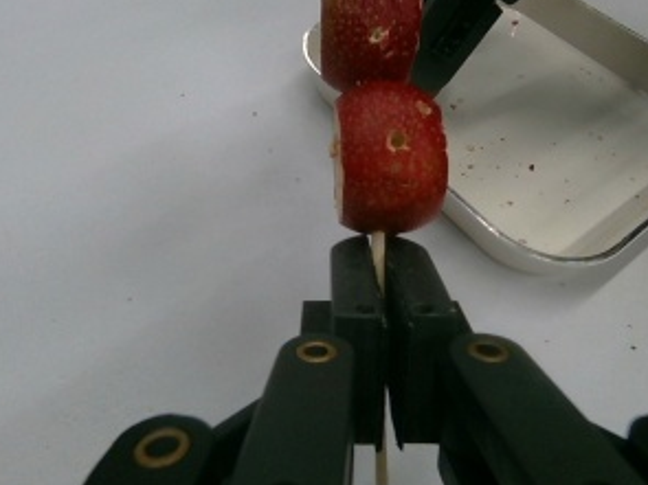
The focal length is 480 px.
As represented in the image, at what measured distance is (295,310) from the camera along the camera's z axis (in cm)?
14.9

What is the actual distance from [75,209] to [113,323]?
48mm

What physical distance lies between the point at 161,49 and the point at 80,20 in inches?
1.79

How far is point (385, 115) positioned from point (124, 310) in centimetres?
10.6

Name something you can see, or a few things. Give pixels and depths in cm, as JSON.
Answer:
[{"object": "pale wooden skewer", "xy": [378, 255], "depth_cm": 9.1}]

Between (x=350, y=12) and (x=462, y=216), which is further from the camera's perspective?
(x=462, y=216)

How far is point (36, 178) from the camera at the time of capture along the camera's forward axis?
170mm

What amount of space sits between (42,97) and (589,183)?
223mm

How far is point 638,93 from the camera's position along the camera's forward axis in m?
0.227

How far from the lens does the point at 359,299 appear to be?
0.081 m

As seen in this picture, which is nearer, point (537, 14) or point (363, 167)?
point (363, 167)

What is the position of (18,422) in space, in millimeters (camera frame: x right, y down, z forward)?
(-80, 47, 124)

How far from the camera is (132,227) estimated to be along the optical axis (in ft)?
0.531

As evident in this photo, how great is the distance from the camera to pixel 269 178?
0.179 m

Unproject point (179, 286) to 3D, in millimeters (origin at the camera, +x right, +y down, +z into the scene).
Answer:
(-46, 14, 151)

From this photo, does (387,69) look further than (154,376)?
No

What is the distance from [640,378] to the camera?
145 millimetres

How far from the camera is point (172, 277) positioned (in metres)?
0.152
